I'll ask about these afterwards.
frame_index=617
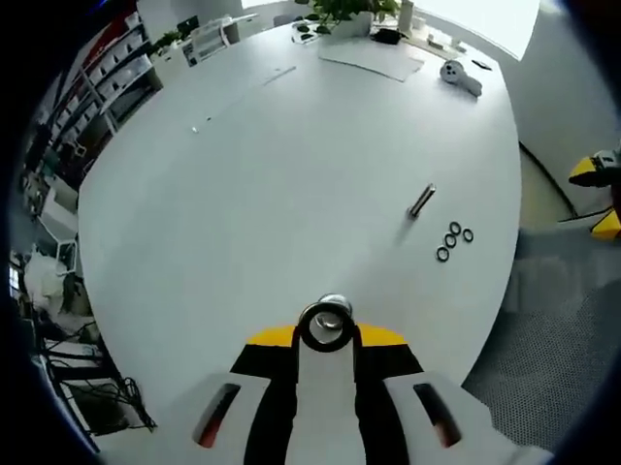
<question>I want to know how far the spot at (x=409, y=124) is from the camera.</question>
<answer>11.6 in.</answer>
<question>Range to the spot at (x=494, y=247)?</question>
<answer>8.4 in.</answer>
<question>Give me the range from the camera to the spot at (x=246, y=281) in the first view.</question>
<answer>8.5 in.</answer>
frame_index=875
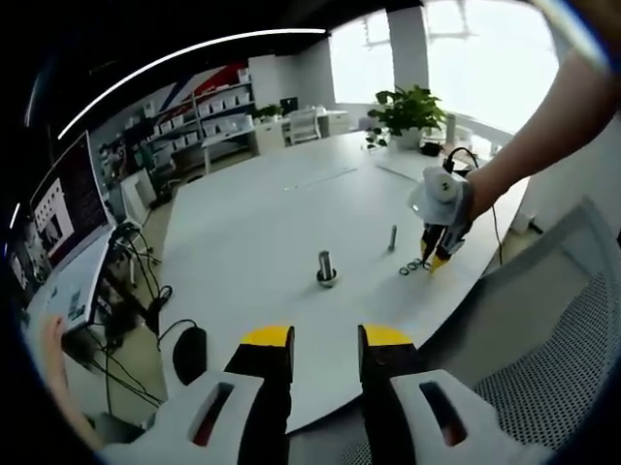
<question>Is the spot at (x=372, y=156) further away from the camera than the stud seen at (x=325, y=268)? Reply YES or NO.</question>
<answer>YES.</answer>
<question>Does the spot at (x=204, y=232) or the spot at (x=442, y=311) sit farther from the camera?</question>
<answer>The spot at (x=204, y=232).</answer>
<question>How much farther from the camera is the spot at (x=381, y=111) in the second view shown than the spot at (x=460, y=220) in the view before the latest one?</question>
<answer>26.8 in.</answer>
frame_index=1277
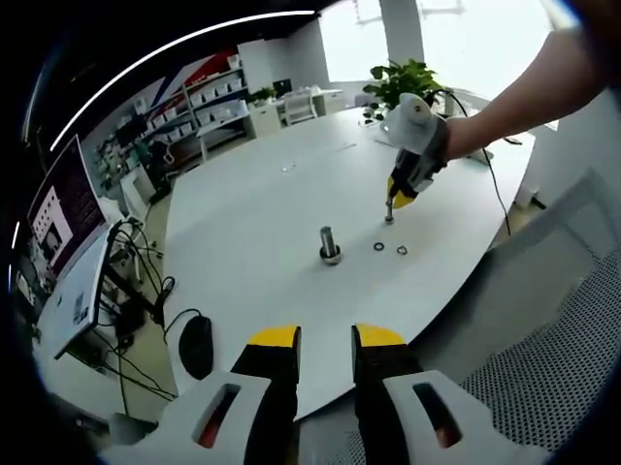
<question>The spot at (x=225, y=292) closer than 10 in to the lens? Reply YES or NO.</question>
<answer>NO.</answer>
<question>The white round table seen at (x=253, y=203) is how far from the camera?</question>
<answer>21.1 in.</answer>
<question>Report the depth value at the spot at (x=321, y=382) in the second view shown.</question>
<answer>8.9 in.</answer>
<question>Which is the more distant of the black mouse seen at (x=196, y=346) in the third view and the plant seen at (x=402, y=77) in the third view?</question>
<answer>The plant.</answer>
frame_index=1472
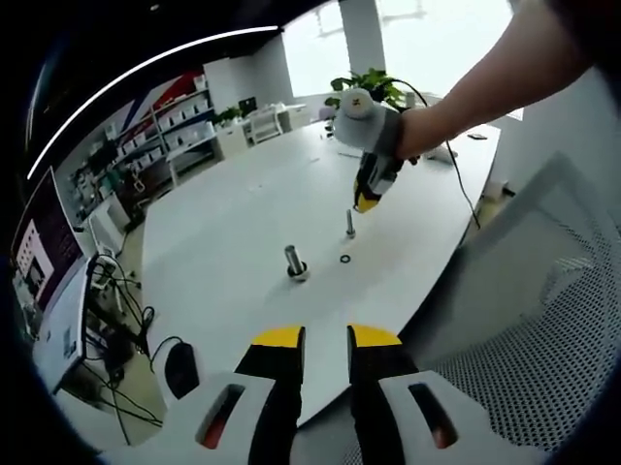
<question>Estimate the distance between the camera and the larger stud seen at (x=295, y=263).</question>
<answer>13.0 in.</answer>
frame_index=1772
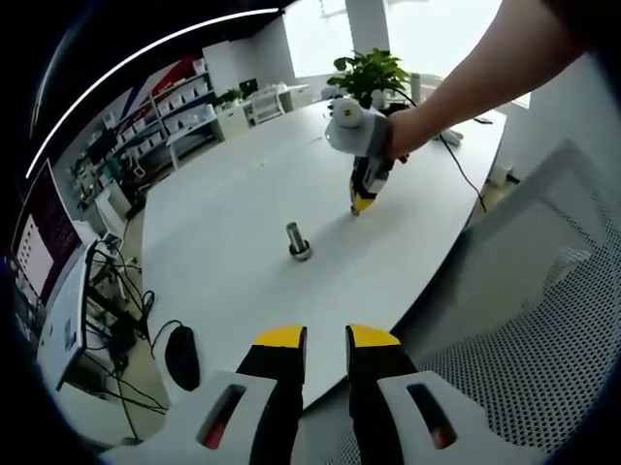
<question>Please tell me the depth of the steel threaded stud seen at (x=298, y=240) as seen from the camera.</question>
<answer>12.7 in.</answer>
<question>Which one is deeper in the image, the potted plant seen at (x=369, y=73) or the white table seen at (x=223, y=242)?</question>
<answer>The potted plant.</answer>
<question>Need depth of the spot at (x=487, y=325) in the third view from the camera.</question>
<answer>8.3 in.</answer>
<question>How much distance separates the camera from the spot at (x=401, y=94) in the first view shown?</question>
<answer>13.1 in.</answer>
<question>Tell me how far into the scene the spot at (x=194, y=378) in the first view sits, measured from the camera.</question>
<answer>6.8 in.</answer>
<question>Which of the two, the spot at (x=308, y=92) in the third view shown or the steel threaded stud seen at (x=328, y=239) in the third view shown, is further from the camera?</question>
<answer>The spot at (x=308, y=92) in the third view shown.</answer>
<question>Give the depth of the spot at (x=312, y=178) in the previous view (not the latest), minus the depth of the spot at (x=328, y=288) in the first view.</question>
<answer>17.2 in.</answer>
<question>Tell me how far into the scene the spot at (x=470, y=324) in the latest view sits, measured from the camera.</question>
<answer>8.0 in.</answer>
